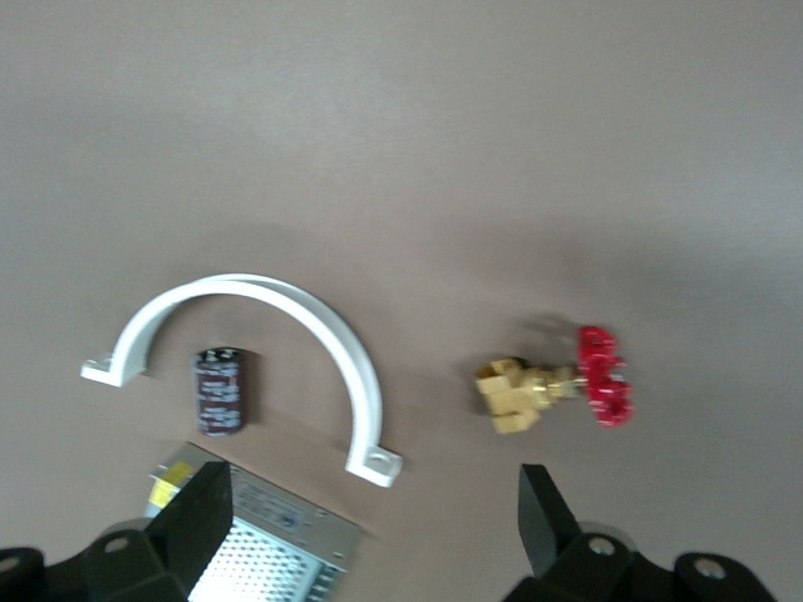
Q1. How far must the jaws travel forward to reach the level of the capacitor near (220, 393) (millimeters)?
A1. 116

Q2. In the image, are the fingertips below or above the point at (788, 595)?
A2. above

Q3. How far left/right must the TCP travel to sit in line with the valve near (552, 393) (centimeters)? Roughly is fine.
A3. right: 9

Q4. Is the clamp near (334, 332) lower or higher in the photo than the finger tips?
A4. higher

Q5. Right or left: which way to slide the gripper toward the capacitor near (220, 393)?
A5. left

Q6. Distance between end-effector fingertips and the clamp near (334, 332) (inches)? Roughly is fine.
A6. 5

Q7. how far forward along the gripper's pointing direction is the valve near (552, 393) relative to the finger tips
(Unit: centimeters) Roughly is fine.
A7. 9

